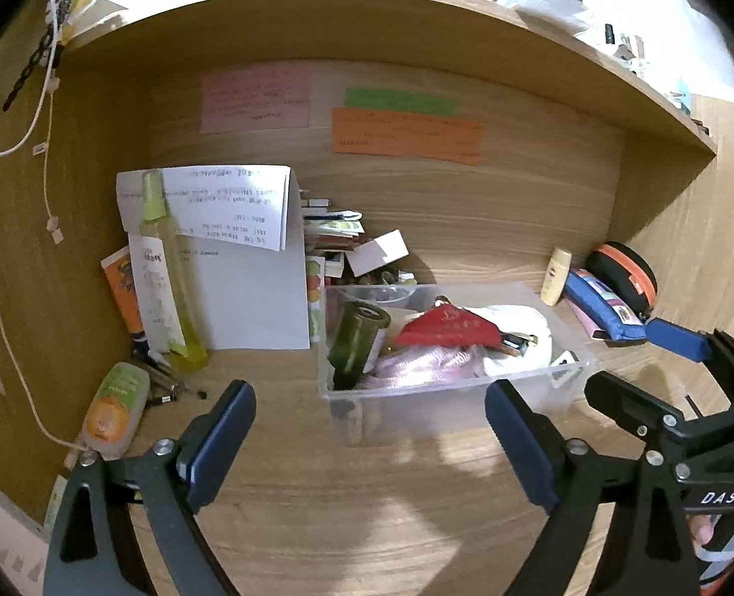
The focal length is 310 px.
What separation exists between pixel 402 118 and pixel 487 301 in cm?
26.4

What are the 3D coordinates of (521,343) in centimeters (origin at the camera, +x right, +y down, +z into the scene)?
(14.0, 4.1, 25.0)

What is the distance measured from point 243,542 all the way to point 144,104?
1.644 ft

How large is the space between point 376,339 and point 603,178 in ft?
1.71

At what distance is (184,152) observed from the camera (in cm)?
33.4

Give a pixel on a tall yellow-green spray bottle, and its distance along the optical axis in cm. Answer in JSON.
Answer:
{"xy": [164, 271], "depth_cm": 24.5}

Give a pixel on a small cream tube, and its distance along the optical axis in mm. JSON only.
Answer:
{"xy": [556, 275], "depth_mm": 445}

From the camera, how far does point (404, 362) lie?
225 mm

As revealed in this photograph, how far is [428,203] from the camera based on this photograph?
0.42 metres

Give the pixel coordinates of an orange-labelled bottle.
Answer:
(115, 410)

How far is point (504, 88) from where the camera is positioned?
0.33 meters

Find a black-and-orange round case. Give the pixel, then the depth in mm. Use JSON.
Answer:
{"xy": [623, 275], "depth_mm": 366}

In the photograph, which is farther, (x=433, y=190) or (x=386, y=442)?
(x=433, y=190)

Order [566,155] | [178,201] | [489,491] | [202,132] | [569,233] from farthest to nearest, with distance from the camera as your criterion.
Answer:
[569,233] → [566,155] → [202,132] → [178,201] → [489,491]

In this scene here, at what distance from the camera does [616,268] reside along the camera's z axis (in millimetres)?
379

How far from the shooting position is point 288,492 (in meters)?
0.20

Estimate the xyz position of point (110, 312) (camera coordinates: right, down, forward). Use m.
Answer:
(-0.288, 0.016, 0.255)

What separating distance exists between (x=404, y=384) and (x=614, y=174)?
55.9cm

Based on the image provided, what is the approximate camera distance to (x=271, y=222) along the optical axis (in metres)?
0.23

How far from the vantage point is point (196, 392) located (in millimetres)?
272

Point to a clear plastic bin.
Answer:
[546, 376]

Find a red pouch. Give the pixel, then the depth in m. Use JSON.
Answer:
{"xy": [445, 327], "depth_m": 0.230}

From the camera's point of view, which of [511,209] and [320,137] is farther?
[511,209]
